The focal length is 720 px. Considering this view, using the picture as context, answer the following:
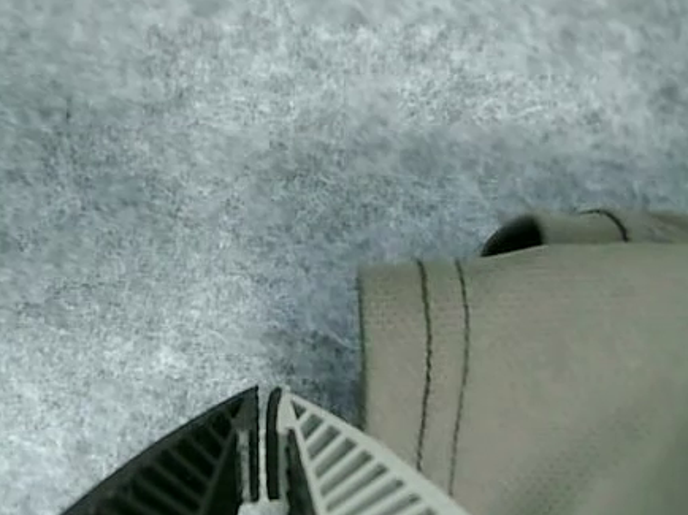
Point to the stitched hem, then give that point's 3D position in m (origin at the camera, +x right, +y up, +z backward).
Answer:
(436,366), at (0.018, -0.022, -0.145)

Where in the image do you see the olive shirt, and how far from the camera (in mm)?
(580,400), 154 mm

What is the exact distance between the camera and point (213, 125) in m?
0.159

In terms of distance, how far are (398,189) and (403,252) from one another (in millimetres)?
14

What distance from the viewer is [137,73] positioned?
0.157 m

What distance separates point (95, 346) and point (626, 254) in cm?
11.5

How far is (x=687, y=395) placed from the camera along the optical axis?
0.158 m

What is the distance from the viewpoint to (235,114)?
6.26 inches

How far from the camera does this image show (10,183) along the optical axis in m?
0.155

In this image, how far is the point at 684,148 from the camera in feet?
0.547

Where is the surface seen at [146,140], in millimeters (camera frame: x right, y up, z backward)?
(-44, 26, -158)

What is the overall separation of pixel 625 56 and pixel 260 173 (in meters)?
0.083

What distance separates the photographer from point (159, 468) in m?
0.101

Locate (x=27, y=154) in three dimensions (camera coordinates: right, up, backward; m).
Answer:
(-0.070, 0.023, -0.155)

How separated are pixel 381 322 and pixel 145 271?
5.5 centimetres

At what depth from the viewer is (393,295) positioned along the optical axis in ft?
0.463
